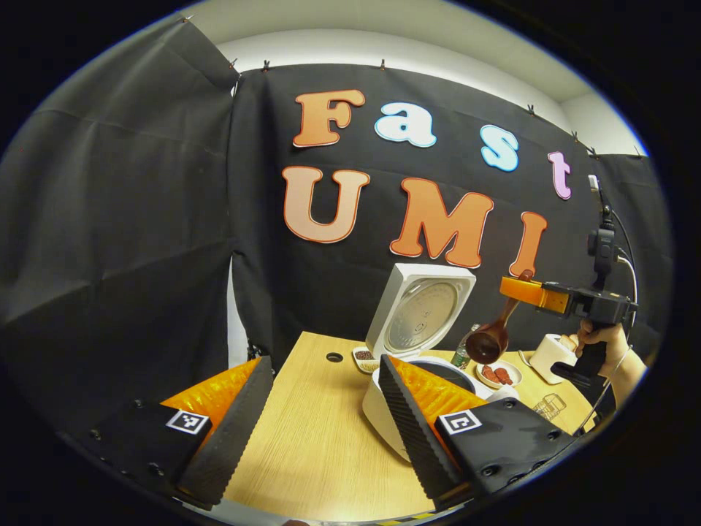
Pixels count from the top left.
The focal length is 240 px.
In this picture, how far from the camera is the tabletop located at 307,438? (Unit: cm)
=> 34.3cm
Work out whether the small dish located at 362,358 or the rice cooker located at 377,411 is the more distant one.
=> the small dish
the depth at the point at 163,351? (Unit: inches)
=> 19.1in
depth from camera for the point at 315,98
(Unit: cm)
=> 72.4cm
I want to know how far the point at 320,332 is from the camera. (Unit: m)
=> 0.955m
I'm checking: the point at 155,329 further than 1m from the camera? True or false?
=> false
